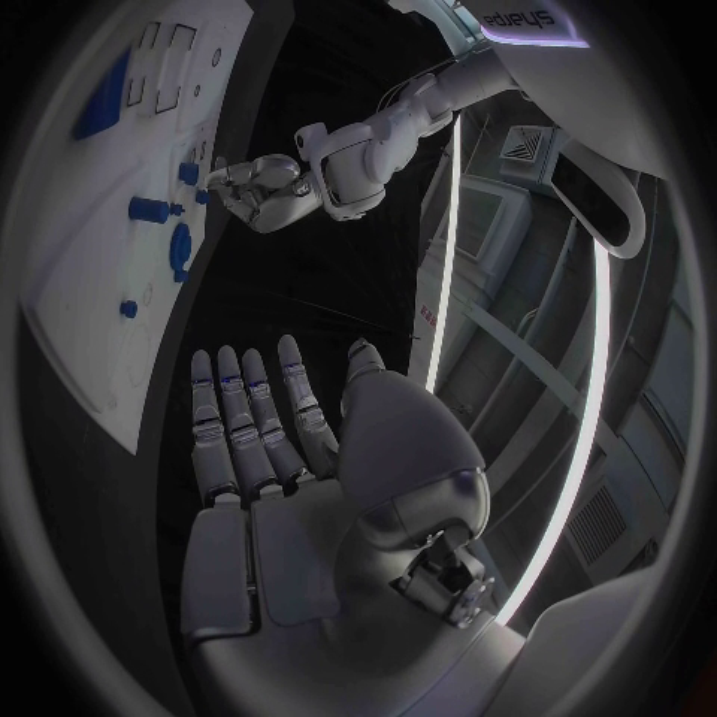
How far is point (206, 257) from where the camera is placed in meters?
0.395

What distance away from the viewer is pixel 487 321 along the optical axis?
193.4 cm

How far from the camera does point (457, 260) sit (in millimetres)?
2262

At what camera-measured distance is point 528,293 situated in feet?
5.670

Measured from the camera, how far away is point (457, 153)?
1.445 metres

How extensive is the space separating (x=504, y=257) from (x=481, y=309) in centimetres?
60.5

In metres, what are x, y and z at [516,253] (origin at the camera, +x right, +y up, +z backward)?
(2.001, 1.032, -1.846)

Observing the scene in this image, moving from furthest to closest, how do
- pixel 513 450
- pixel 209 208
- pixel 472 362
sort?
1. pixel 472 362
2. pixel 513 450
3. pixel 209 208

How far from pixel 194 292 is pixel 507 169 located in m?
3.497

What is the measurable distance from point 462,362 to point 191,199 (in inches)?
110.79

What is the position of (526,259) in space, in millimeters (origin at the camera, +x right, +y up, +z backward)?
(2053, 939, -1731)

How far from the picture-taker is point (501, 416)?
1929 millimetres

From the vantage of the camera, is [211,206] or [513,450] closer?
[211,206]

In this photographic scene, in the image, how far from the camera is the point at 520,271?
1.793 meters

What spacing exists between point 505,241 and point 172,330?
2.756m

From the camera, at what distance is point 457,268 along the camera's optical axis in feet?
7.449

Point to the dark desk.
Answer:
[254, 286]

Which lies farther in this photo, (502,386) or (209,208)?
(502,386)
